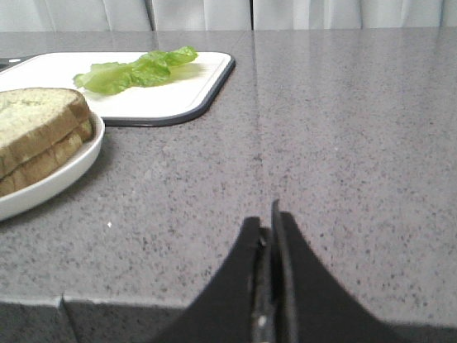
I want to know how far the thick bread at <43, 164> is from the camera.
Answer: 0.306 m
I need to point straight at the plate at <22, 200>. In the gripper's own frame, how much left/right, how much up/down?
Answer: 0.159 m to the left, 0.062 m down
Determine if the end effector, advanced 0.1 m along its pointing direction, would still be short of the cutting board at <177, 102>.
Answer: yep
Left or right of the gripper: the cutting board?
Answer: left
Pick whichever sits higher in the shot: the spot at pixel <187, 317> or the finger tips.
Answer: the finger tips
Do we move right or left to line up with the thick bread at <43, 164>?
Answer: left
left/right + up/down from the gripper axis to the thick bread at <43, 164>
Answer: 0.168 m to the left, 0.057 m down
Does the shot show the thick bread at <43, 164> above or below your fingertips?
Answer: above
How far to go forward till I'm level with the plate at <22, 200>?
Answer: 0.136 m
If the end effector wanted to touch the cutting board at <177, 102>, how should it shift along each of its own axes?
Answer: 0.095 m to the left, 0.048 m down, 0.316 m forward
